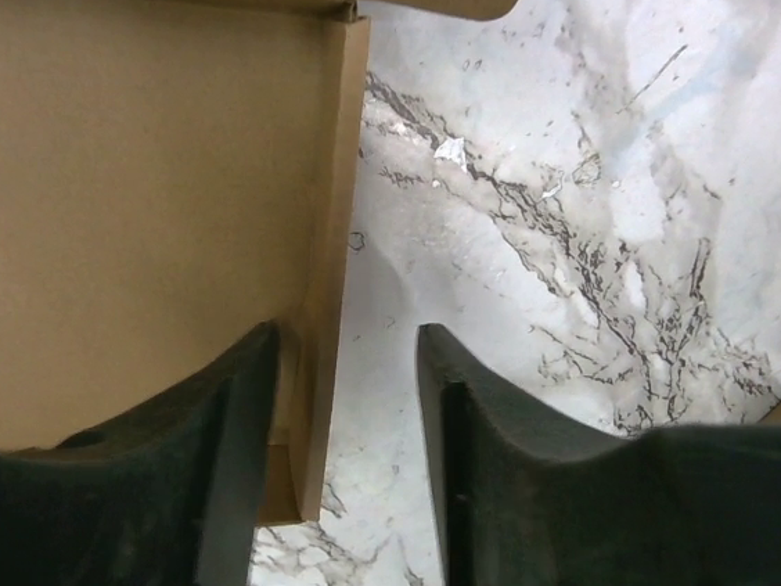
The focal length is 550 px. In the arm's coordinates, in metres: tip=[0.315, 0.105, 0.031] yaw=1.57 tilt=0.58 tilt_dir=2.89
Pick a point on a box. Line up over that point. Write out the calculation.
Box: at (146, 96)
Going straight down, the gripper lands at: (339, 307)
Gap right in the picture ≈ -0.046 m
Gap up in the picture ≈ 0.062 m
Picture right, in the arm's axes = (cos(yaw), sin(yaw)) = (cos(1.57), sin(1.57)) = (0.001, 1.000)
Picture up, in the arm's axes = (-sin(yaw), cos(yaw)) = (-1.000, 0.001)
Move = gap right × picture right + gap up × picture up = -0.046 × (0.001, 1.000) + 0.062 × (-1.000, 0.001) = (-0.062, -0.046) m
New position = tip + move = (0.315, 0.105) + (-0.062, -0.046) = (0.253, 0.059) m
Distance to move = √((-0.062)² + (-0.046)²) = 0.077 m
Lined up to begin with (within 0.02 m)? 0.077 ≥ 0.02, so no
